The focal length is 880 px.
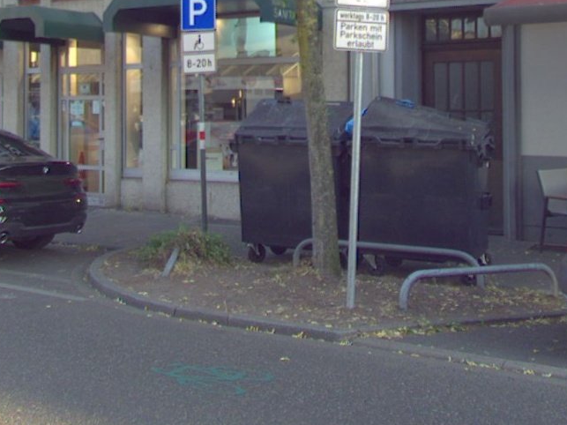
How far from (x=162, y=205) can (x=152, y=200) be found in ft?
0.69

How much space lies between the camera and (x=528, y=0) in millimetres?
8594

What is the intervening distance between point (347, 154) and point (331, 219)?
0.88 m

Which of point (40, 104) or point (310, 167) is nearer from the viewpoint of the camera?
point (310, 167)

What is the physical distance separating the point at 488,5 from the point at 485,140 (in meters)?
2.93

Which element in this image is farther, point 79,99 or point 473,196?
point 79,99

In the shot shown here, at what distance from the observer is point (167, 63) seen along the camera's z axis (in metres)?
12.7

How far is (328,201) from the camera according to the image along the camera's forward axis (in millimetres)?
7451

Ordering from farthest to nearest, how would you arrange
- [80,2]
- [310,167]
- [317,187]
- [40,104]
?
[40,104]
[80,2]
[317,187]
[310,167]

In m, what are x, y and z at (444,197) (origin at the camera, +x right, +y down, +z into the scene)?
(1.41, -0.14, 7.93)

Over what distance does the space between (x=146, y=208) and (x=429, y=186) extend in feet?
19.3

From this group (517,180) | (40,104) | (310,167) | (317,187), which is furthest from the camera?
(40,104)

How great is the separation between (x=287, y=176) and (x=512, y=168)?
10.4ft

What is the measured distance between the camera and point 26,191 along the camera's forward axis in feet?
28.6

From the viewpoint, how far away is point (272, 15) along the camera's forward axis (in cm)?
1018

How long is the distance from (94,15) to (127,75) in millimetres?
1024

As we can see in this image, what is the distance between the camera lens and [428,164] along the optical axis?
8.05 m

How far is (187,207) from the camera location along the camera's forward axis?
12653 millimetres

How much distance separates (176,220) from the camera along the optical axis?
40.9 feet

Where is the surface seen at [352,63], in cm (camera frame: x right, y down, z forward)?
(88, -185, 1115)

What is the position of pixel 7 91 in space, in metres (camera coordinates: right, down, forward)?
(-4.58, -1.93, 14.21)

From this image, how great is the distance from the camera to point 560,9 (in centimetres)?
801

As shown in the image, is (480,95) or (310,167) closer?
(310,167)
